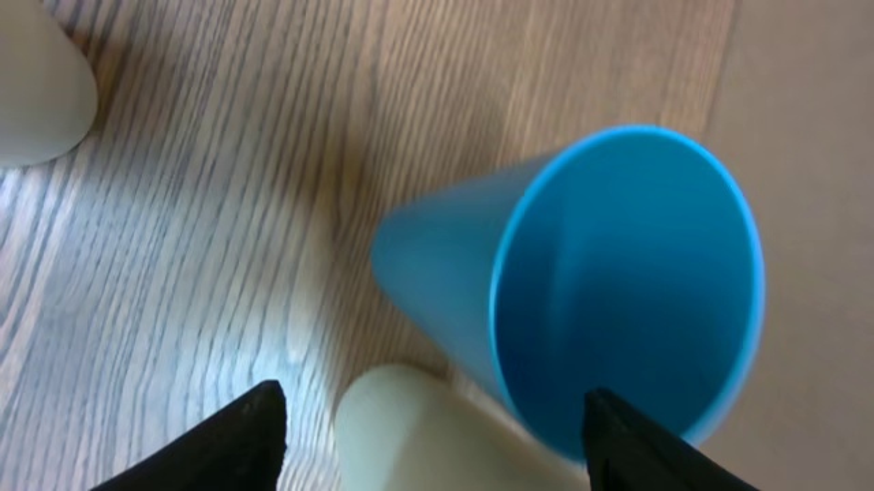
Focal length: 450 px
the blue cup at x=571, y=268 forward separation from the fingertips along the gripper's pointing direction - 4 inches
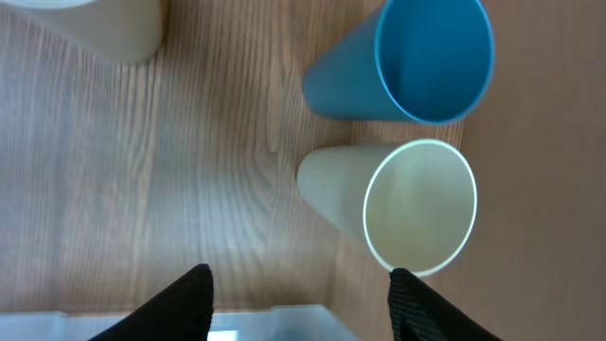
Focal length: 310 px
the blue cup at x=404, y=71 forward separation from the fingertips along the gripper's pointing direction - 9 inches
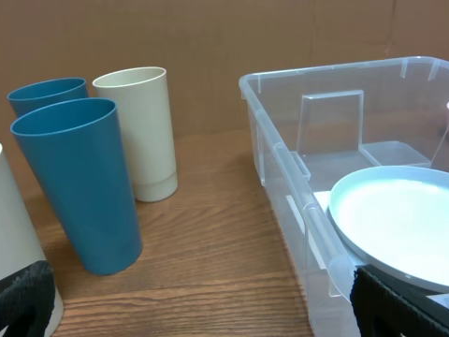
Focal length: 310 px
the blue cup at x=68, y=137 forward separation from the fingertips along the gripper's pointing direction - 6 inches
